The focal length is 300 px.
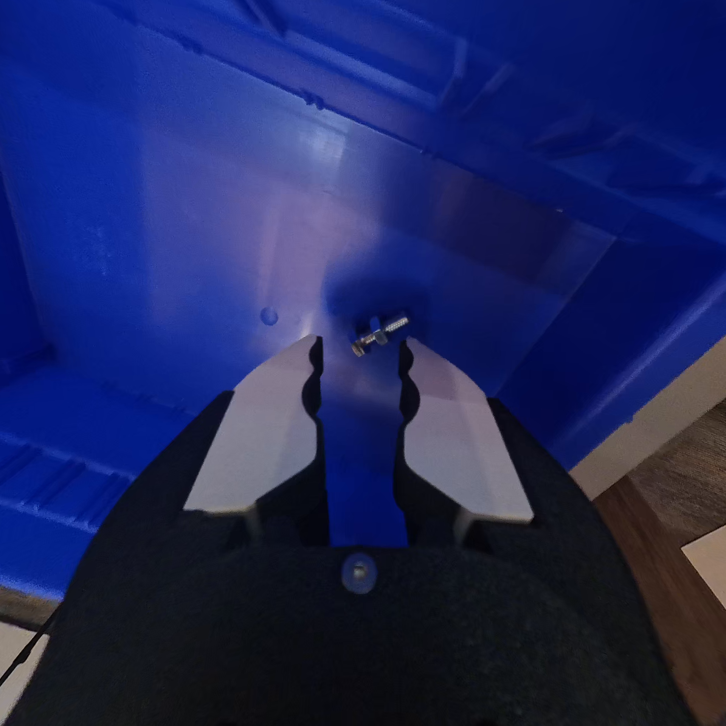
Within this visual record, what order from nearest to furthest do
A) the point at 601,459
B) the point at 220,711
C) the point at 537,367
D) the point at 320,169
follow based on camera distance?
the point at 220,711 < the point at 320,169 < the point at 537,367 < the point at 601,459

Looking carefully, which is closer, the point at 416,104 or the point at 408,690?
the point at 408,690

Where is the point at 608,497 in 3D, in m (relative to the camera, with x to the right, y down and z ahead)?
(0.320, 0.175, 0.398)

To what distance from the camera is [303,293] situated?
0.152m

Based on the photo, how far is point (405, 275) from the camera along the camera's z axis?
142 mm

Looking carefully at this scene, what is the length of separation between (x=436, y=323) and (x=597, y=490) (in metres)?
0.162

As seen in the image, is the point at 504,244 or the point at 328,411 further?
the point at 328,411

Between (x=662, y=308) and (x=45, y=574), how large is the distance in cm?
25.8

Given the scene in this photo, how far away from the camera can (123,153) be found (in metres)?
0.129

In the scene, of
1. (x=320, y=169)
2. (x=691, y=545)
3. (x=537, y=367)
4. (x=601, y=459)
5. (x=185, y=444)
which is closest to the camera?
(x=185, y=444)

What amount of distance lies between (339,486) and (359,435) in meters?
0.036

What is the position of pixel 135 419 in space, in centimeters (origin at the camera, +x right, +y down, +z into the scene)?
(-14.2, 3.5, 18.9)

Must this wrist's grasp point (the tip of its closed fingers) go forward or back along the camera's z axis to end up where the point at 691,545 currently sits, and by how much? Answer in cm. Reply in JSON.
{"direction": "forward", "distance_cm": 115.2}

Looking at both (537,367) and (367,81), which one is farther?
(537,367)

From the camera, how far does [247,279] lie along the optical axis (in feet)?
0.498

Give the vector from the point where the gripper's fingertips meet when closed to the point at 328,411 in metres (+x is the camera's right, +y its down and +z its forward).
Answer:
(-0.021, 0.040, 0.046)

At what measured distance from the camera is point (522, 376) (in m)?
0.153

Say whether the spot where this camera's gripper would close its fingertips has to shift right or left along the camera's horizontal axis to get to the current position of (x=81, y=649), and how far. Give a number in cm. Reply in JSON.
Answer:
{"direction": "left", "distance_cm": 4.0}

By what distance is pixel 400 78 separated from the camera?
68 millimetres

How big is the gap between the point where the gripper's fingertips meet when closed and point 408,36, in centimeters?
10.3

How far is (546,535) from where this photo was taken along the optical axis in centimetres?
5.9

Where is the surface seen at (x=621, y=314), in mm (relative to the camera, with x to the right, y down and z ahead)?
(95, -18, 112)

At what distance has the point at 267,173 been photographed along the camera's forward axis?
0.417 ft

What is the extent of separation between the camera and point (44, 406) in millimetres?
176

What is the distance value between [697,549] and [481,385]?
189.9 cm

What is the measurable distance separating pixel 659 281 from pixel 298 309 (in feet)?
0.472

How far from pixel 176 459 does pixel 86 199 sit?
146 millimetres
